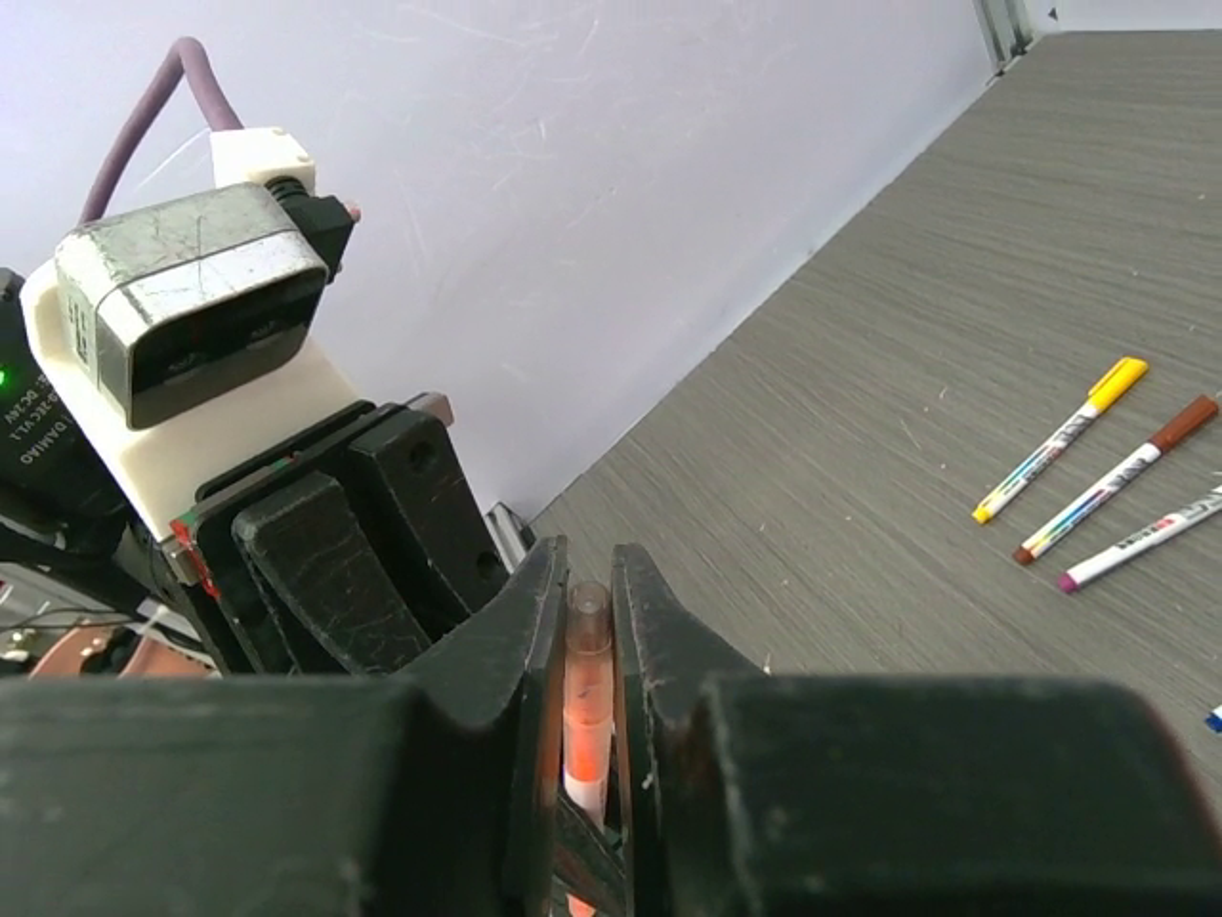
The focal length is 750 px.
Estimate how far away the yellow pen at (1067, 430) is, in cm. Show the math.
True span ≈ 14.0 cm
Edges: (977, 521), (1139, 359)
Span in pixels = √((1139 − 977)² + (521 − 359)²) = 229 px
Distance = focal length × true span / span in pixels = 750 × 14.0 / 229 = 45.9 cm
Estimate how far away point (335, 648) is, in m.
0.160
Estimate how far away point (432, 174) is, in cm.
64.9
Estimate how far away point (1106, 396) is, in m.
0.462
